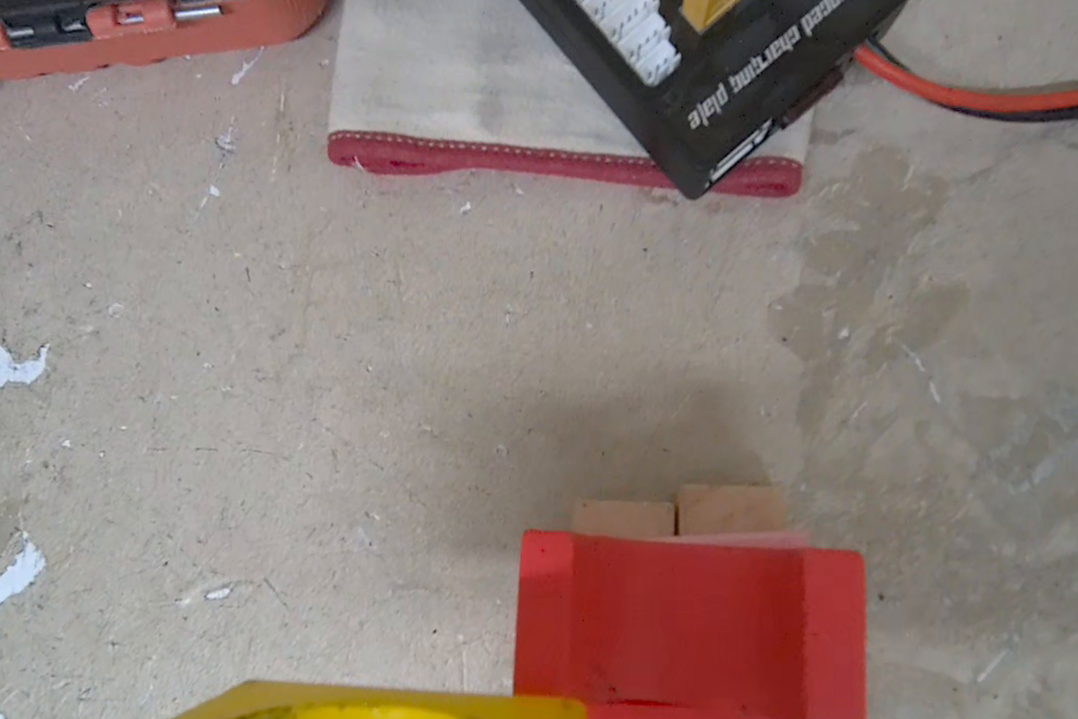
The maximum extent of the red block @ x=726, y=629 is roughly 5.8 centimetres.
